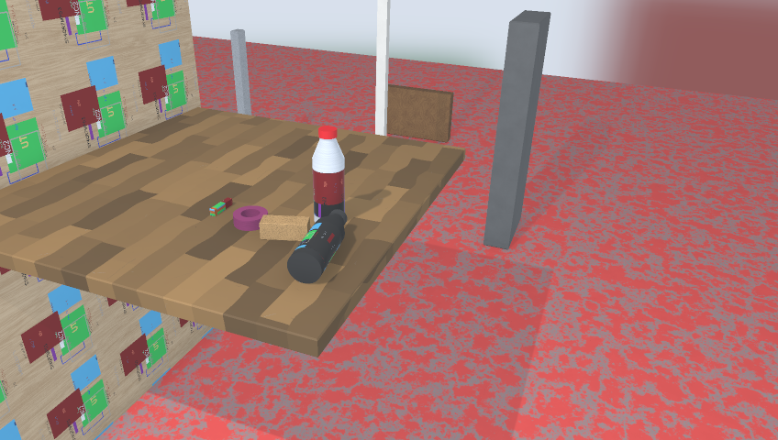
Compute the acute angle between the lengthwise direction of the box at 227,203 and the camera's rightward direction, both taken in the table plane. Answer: 68°.
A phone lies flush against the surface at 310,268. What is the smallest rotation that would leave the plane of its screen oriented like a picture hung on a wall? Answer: 0°.
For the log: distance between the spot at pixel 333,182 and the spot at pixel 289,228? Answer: 0.104m.
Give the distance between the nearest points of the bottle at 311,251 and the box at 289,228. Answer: 0.012m.
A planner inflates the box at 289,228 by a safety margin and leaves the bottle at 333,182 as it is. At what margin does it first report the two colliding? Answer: 0.030m.
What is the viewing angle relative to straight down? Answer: 63°.
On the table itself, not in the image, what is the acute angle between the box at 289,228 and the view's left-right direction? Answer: 2°.
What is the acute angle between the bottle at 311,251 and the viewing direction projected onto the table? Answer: 12°.
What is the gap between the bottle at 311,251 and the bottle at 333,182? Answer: 0.011m.
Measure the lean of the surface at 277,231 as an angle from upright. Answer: 0°.
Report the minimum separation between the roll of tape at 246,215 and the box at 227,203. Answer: 0.040m.
